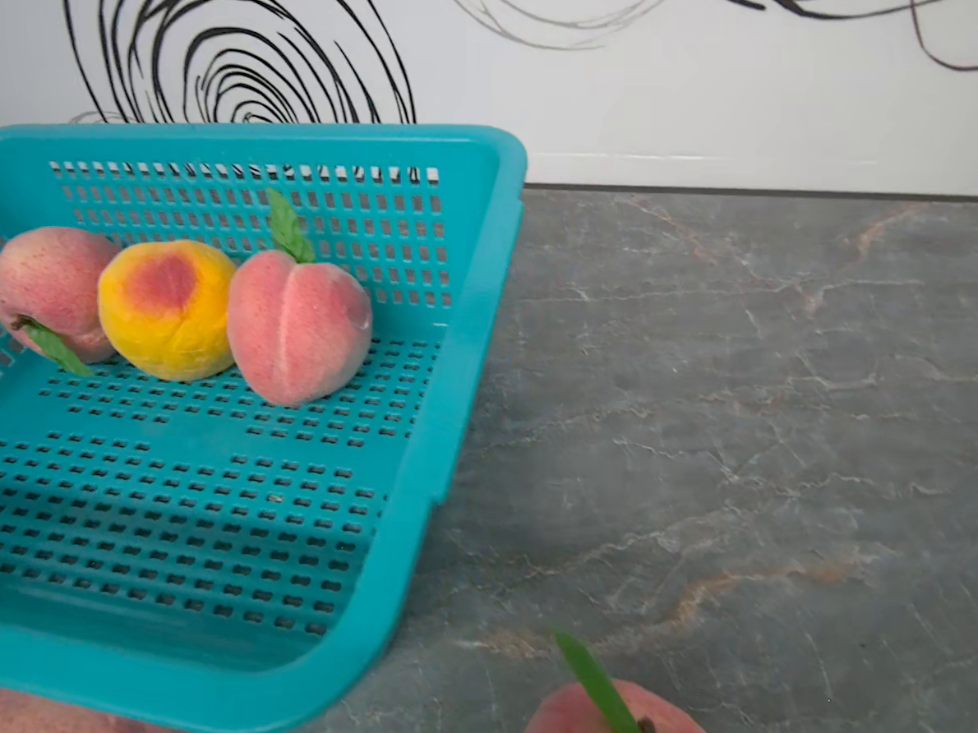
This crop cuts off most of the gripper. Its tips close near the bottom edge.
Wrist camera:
the basket at pixel (489,252) left-right offset from the fingertips (cm; count right as positive)	-0.7
the basket at pixel (489,252) vertical offset from gripper line, gripper frame (cm; use signs: + is down)	-3.9
fingertips to the basket at pixel (489,252) along approach axis (cm)	15.9
